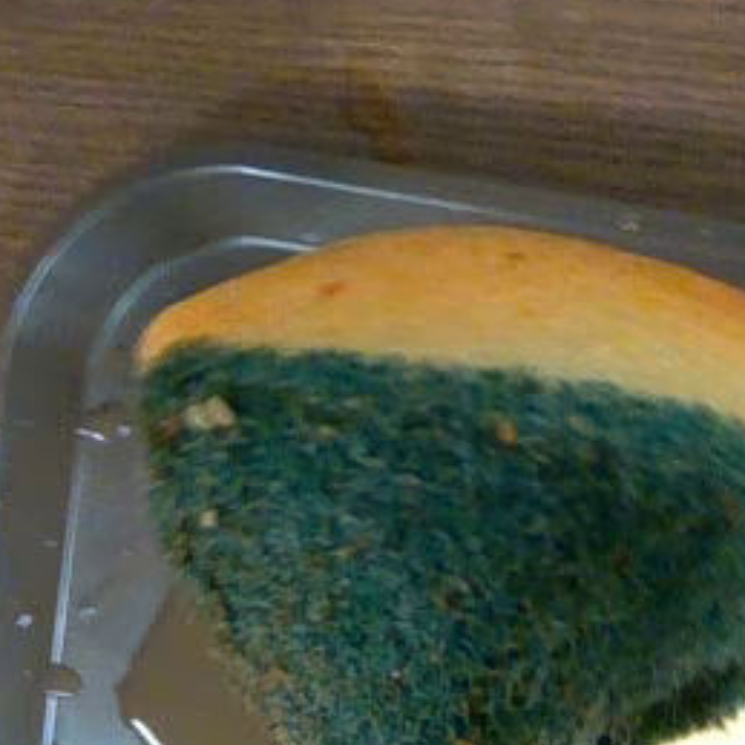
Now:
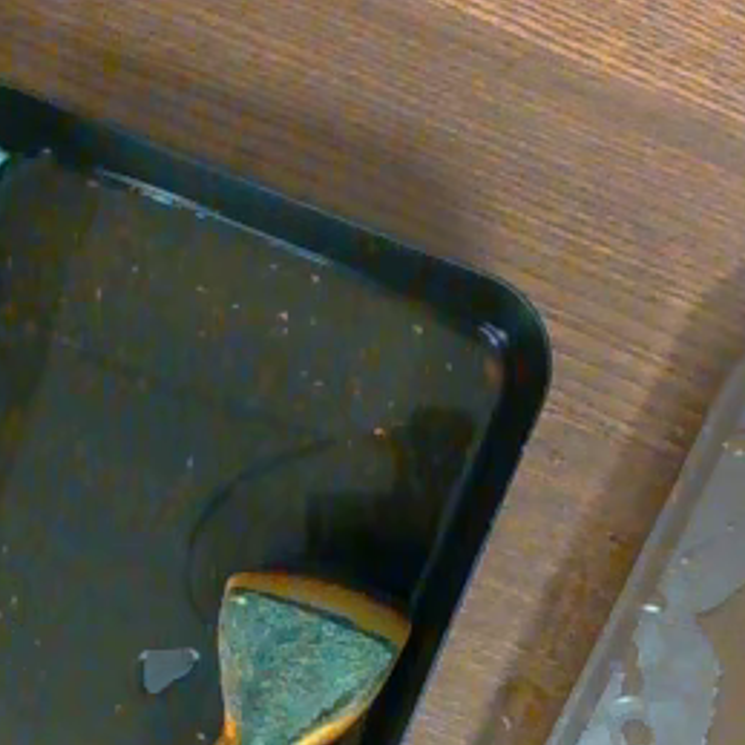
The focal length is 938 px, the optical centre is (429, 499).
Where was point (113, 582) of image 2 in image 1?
out of view
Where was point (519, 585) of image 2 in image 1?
out of view
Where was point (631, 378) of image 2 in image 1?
out of view
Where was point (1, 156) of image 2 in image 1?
out of view
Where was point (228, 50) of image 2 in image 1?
out of view
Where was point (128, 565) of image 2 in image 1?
out of view
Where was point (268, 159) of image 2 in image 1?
out of view
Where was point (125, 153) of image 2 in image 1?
out of view
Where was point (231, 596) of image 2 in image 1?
out of view
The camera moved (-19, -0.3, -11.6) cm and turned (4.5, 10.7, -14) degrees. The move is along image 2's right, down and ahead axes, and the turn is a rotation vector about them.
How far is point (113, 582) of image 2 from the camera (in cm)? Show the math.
In image 1: out of view, so can't triangulate
Depth: about 29.5 cm
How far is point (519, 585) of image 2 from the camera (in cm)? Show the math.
In image 1: out of view, so can't triangulate
Depth: about 29.5 cm
